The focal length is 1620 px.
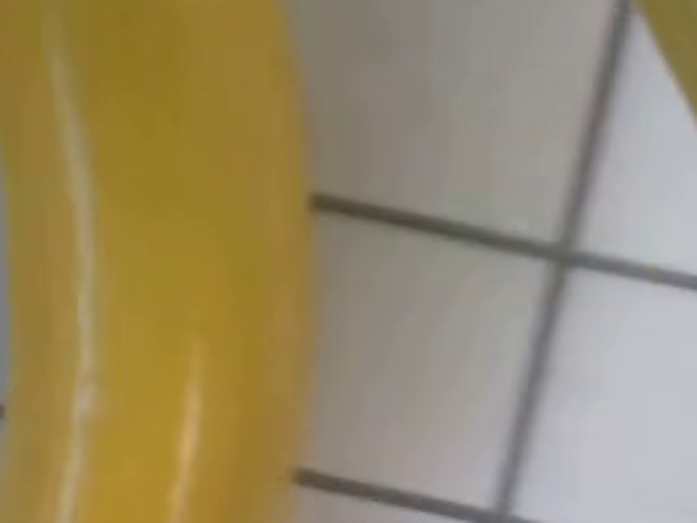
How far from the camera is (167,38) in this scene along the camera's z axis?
0.20 m

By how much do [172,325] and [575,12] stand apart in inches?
2.98

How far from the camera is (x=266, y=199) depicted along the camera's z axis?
0.678ft

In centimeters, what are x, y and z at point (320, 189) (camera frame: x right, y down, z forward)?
(-0.4, -1.1, 24.5)

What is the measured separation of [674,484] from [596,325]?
0.03m

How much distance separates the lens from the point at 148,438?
0.676ft

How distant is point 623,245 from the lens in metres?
0.24

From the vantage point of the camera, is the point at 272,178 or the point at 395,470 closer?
the point at 272,178

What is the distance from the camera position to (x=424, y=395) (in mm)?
246

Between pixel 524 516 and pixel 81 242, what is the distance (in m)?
0.09

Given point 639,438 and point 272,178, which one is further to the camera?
point 639,438

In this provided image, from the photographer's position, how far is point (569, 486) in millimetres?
245

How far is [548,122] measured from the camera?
236mm

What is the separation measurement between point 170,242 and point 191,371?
0.054 feet

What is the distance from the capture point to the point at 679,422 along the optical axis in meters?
0.24

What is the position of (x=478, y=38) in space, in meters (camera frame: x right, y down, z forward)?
(0.019, -0.032, 0.236)

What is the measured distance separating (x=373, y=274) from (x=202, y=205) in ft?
0.16

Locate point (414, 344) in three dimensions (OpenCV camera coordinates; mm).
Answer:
(10, 13, 245)

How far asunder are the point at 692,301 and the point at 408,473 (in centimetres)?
5.1

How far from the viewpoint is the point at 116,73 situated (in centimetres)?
20.1
